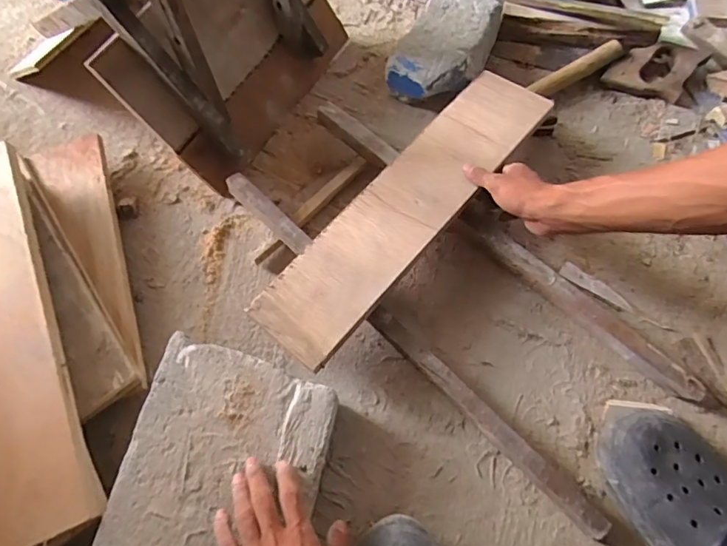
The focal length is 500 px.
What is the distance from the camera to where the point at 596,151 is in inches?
29.38

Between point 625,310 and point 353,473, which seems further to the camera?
point 625,310

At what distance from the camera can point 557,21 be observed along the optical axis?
0.80m

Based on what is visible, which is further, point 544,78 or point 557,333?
point 544,78

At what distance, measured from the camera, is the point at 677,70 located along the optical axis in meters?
0.77

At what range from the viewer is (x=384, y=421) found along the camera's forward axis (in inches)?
23.70

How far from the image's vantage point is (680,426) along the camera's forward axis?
537 mm

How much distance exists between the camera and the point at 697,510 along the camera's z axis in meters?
0.49

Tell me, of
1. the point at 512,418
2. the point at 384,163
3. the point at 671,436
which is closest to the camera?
the point at 671,436

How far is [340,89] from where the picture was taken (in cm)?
79.7

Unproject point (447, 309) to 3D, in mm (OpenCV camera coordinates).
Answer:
(110, 48, 660)

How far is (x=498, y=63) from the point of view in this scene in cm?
80.7

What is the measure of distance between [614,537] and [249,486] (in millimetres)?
392

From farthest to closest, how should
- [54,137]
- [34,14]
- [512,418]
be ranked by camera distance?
1. [34,14]
2. [54,137]
3. [512,418]

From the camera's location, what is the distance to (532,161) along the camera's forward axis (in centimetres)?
74.6

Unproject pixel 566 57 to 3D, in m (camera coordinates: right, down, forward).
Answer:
(0.328, -0.349, 0.811)

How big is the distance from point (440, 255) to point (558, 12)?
0.45 metres

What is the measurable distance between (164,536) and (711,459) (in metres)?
0.56

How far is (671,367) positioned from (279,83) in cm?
64.7

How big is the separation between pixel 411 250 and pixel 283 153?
0.910 feet

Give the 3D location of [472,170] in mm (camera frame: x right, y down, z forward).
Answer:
(135, -128, 625)

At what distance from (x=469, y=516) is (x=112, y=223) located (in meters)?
0.58
